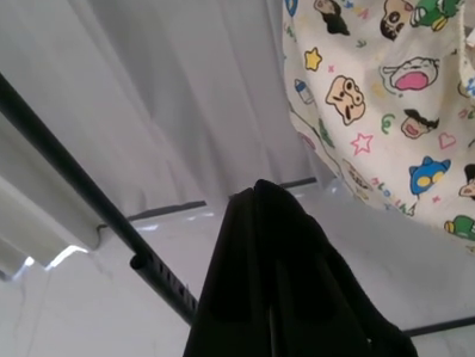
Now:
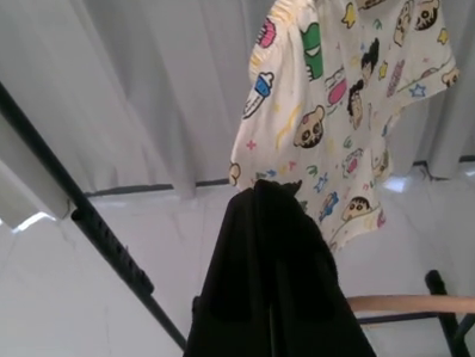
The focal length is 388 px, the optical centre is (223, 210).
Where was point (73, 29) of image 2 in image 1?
[88, 52]
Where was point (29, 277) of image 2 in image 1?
[68, 315]
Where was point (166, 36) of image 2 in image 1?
[186, 46]
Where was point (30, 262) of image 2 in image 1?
[67, 298]
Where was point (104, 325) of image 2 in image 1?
out of view
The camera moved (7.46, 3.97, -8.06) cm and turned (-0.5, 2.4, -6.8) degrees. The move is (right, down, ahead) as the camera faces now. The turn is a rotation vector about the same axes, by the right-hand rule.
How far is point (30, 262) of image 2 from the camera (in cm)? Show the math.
Same point in image 1: (67, 298)
Lens distortion: small
Corrected for the turn = (67, 298) rotated by (0.5, -2.4, 6.8) degrees = (39, 276)
Parallax in y = 276 - 262 = 14 px
Pixels from centre = 276 - 210 = 66 px
Depth = (focal length * move down - pixels from centre * move ahead) / parallax = (388 * 3.97 - 66 * (-8.06)) / 14 = (1540.36 - (-531.96)) / 14 = 2072.32 / 14 = 148.0 cm
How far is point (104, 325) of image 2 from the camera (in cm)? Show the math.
Same point in image 1: out of view, so can't triangulate
Depth ~ 126.6 cm
